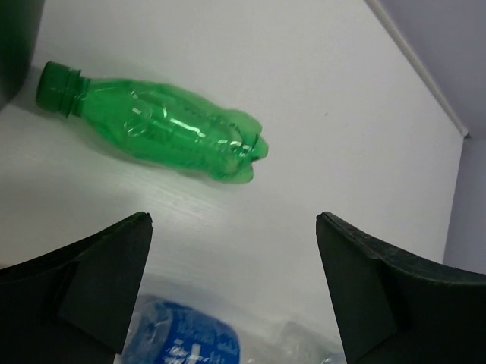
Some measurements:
An arrow drawn on the photo from the green cap at (56, 89) to the bottle at (162, 124) points which way horizontally, left or right? Answer: right
Asked which side of the green cap at (56, 89) the bottle at (162, 124) is on, which answer would be a lie, right or left? Answer: left
